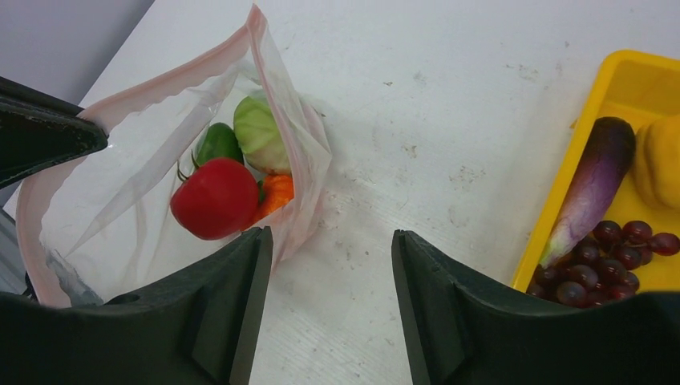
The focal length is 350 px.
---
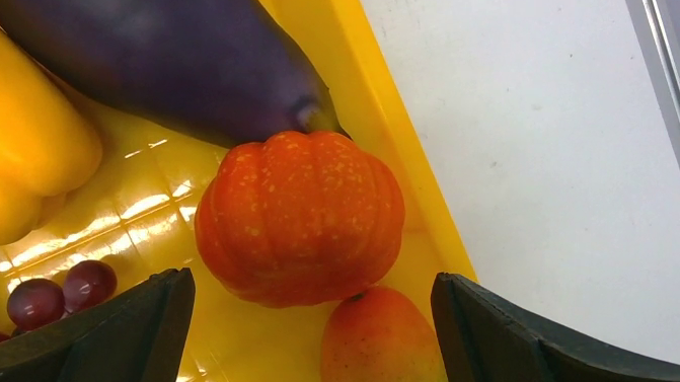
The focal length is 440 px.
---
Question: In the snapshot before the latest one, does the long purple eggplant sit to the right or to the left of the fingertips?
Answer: right

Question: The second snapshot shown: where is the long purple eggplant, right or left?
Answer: left

